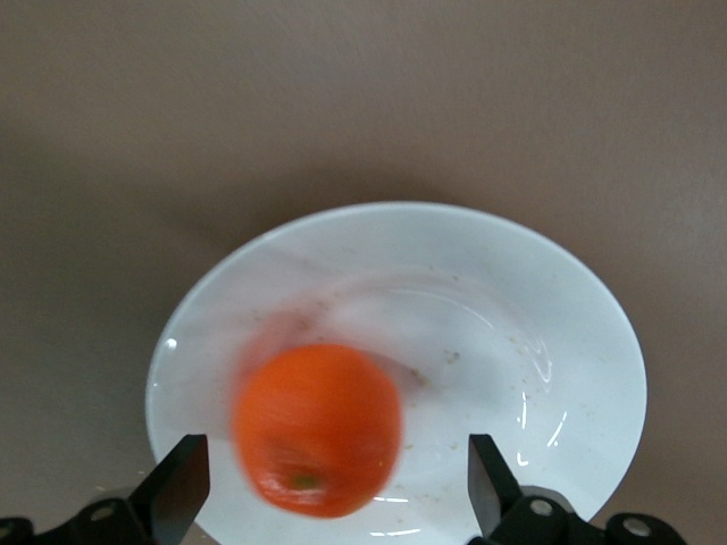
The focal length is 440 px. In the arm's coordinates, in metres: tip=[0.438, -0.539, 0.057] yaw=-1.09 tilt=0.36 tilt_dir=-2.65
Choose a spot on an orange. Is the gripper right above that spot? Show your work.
Orange: at (316, 414)
Going straight down, the gripper lands at: (342, 390)
Gap right in the image ≈ -0.011 m
Gap up in the image ≈ -0.007 m
Image right, in the arm's axes = (cos(yaw), sin(yaw)) = (cos(-1.09), sin(-1.09)) = (0.462, -0.887)
Image up, in the arm's axes = (-sin(yaw), cos(yaw)) = (0.887, 0.462)
Move = gap right * image right + gap up * image up = -0.011 * (0.462, -0.887) + (-0.007) * (0.887, 0.462) = (-0.011, 0.007) m
New position = tip + move = (0.438, -0.539) + (-0.011, 0.007) = (0.427, -0.532) m
Distance to move = sqrt((-0.011)^2 + 0.007^2) = 0.013 m
Lined up (within 0.02 m)? 0.013 < 0.02, so yes
